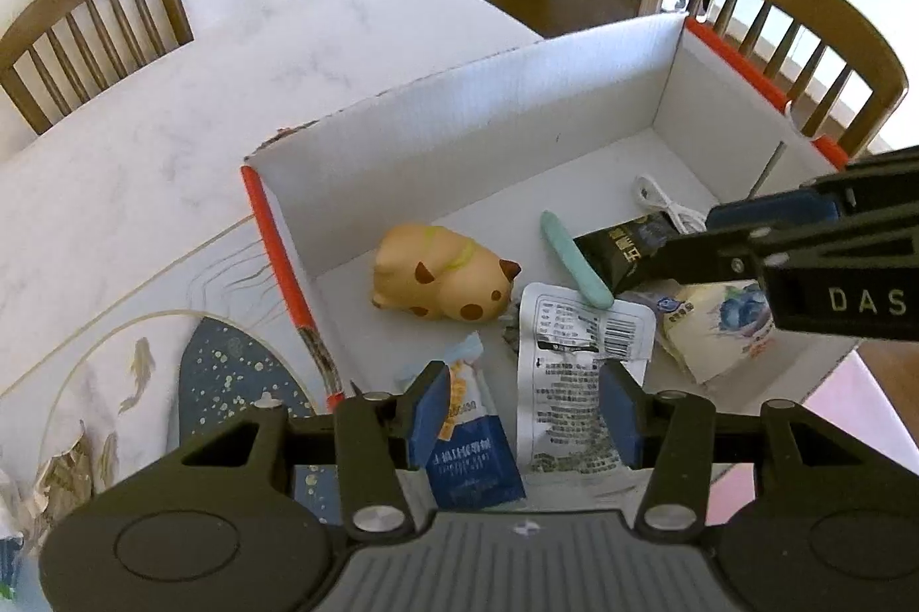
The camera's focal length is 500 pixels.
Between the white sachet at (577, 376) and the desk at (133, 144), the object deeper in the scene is the desk.
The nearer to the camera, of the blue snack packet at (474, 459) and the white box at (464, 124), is the blue snack packet.
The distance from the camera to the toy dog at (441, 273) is 24.8 cm.
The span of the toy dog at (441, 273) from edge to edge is 4.9 cm.
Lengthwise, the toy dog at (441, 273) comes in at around 7.4 cm.
